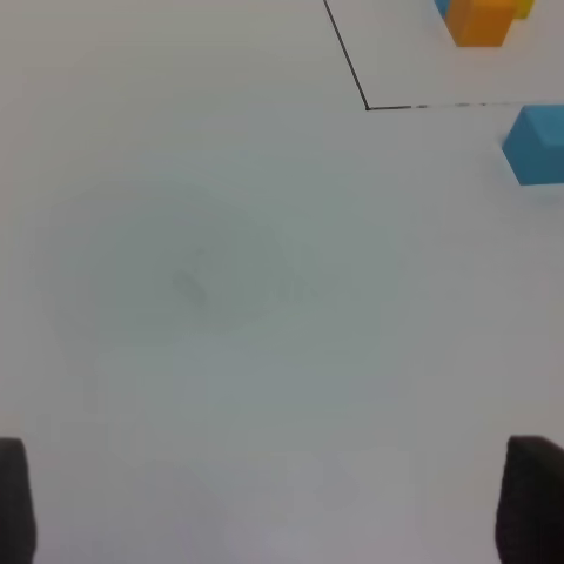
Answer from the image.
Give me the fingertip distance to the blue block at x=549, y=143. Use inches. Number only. 16.3
